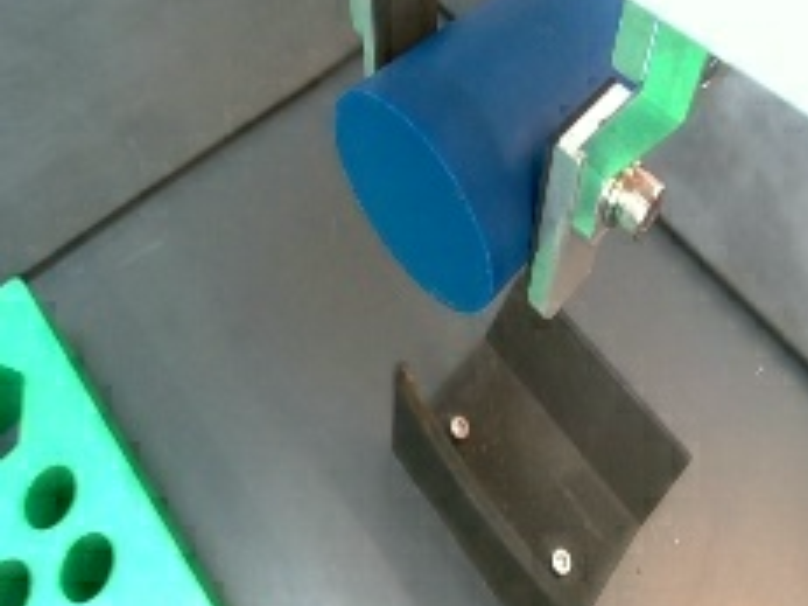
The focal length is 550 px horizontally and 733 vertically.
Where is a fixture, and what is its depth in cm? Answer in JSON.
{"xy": [540, 492], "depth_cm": 30.3}
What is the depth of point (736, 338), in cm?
36.3
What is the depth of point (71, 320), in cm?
32.7
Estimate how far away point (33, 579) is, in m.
0.23
